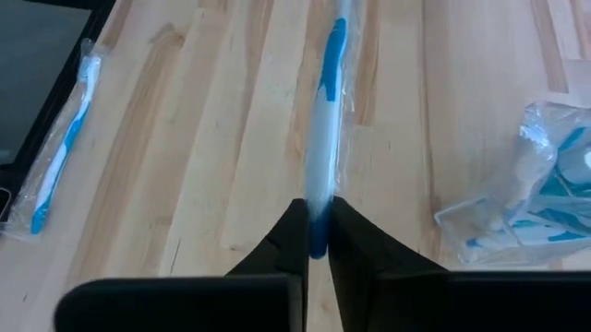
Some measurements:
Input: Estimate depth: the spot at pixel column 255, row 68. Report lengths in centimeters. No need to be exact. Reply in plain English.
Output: Along the camera's viewing axis, the spot at pixel column 255, row 68 is 33cm out.
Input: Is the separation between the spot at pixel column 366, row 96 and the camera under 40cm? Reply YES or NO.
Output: YES
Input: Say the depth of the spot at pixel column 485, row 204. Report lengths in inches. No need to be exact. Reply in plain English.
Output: The spot at pixel column 485, row 204 appears at a camera distance of 11in.
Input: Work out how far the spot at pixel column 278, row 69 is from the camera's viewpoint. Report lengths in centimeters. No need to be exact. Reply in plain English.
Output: The estimated depth of the spot at pixel column 278, row 69 from the camera is 33cm.
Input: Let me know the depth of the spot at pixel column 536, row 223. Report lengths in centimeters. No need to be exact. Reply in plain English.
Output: The spot at pixel column 536, row 223 has a depth from the camera of 20cm.
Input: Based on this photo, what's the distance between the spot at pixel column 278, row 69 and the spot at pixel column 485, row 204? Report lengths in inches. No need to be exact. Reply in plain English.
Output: A straight line from the spot at pixel column 278, row 69 to the spot at pixel column 485, row 204 would be 10in long.
